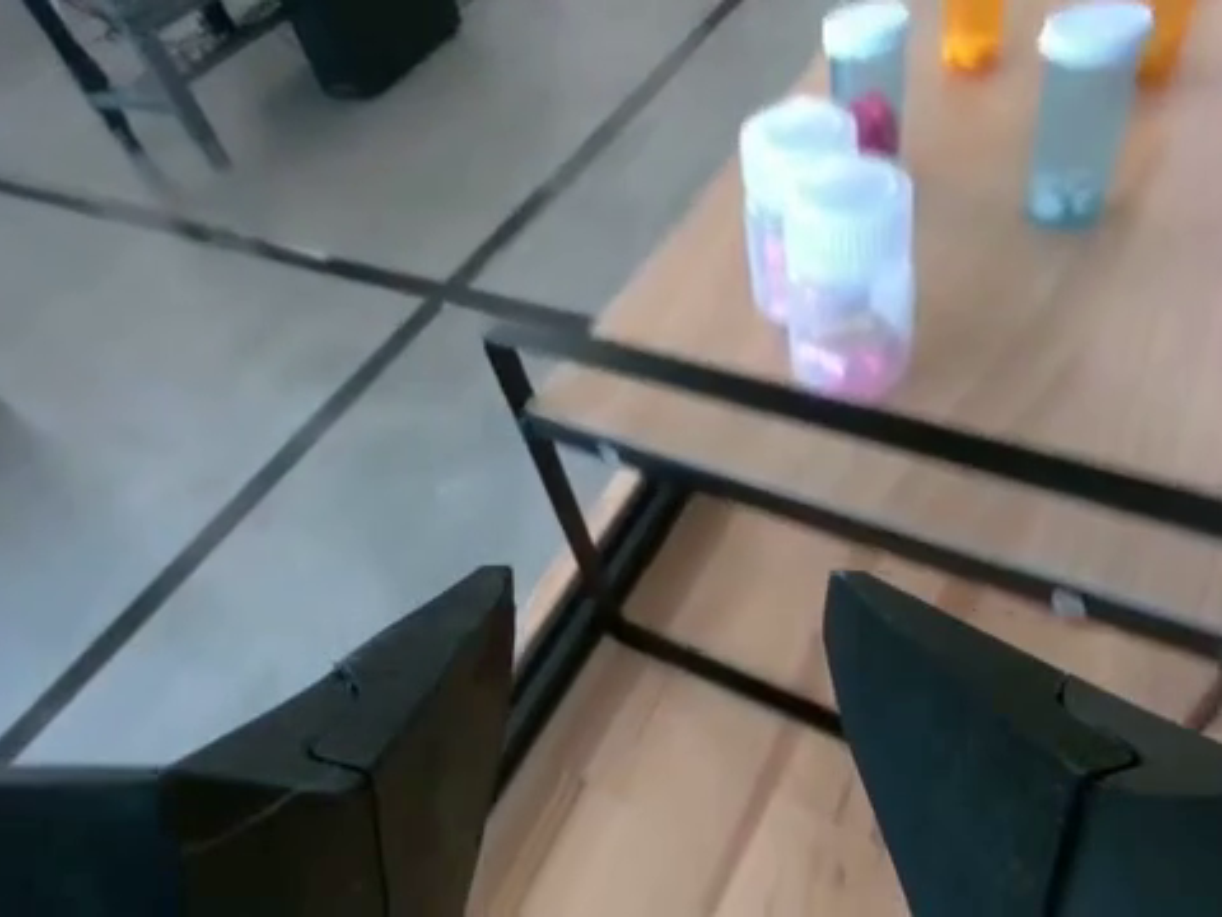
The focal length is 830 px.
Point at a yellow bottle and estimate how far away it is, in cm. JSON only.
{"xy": [971, 47], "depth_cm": 33.3}
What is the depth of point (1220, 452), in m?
0.199
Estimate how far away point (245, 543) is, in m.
1.701
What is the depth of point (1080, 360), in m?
0.227
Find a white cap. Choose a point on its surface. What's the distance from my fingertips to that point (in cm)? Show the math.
Where the fingertips would meet: pixel (688, 609), depth ≈ 11.0 cm
White cap: pixel (800, 131), depth ≈ 22.8 cm
Forward = object depth - fingertip depth = 22.8 - 11.0 = 11.8 cm
Right of the fingertips ≈ 4.2 cm
Down from the fingertips ≈ -11.2 cm
Total distance = √(forward² + right² + down²) = √(11.8² + 4.2² + (-11.2)²) = 16.8 cm
